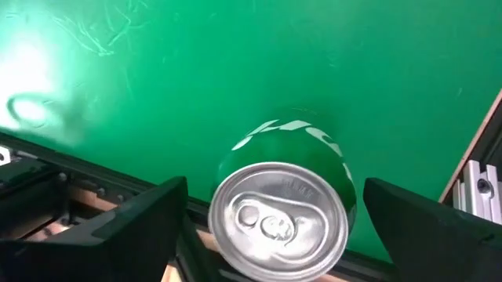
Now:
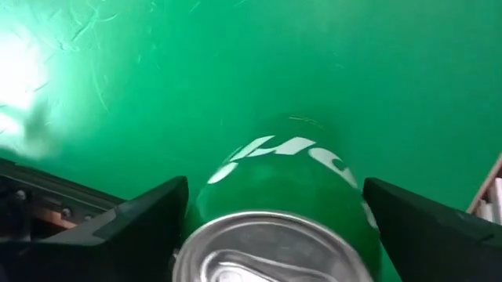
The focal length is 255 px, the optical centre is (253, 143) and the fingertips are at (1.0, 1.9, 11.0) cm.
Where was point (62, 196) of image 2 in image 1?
[97, 178]
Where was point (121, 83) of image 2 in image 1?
[149, 80]
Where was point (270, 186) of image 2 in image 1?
[275, 147]
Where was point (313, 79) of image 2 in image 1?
[312, 77]
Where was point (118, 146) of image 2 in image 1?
[143, 134]
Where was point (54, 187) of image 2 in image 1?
[90, 171]
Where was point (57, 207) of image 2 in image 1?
[93, 187]
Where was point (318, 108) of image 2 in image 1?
[316, 101]
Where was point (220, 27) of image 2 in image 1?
[234, 33]
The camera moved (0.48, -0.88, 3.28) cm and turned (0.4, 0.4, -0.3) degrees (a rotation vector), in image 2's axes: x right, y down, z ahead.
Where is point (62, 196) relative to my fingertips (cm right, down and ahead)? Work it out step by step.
In image 1: (97, 178)
Lens distortion: small
Without the rotation = (97, 178) rotated by (-0.4, -0.4, 0.3) degrees = (94, 179)
Parallax in x = 94 − 62 = 32 px
Pixels from centre = 94 − 253 = -159 px
Depth = (focal length × move right − pixels from centre × move ahead) / parallax = (255 × 0.48 − (-159) × 3.28) / 32 = (122.4 − (-521.52)) / 32 = 643.92 / 32 = 20.1 cm
Right of the camera ≈ -15.3 cm
Down from the camera ≈ 4.2 cm
Offset = (right, down, depth) − fingertips = (-15.3, 4.2, 20.1) − (1.0, 1.9, 11.0) = (-16.3, 2.3, 9.1) cm
Between the fingers? no
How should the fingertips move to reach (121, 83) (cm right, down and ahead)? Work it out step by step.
In image 1: (149, 80)
Lens distortion: small
Without the rotation = (149, 80) rotated by (-0.4, -0.4, 0.3) degrees = (147, 81)
Parallax in x = 147 − 121 = 26 px
Pixels from centre = 147 − 253 = -106 px
Depth = (focal length × move right − pixels from centre × move ahead) / parallax = (255 × 0.48 − (-106) × 3.28) / 26 = (122.4 − (-347.68)) / 26 = 470.08 / 26 = 18.1 cm
Right of the camera = (x − centre x) × depth / focal length = (121 − 253) × 18.1 / 255 = -9.4 cm
Down from the camera = (y − centre y) × depth / focal length = (83 − 143) × 18.1 / 255 = -4.3 cm
Offset = (right, down, depth) − fingertips = (-9.4, -4.3, 18.1) − (1.0, 1.9, 11.0) = (-10.4, -6.2, 7.1) cm
Between the fingers? no
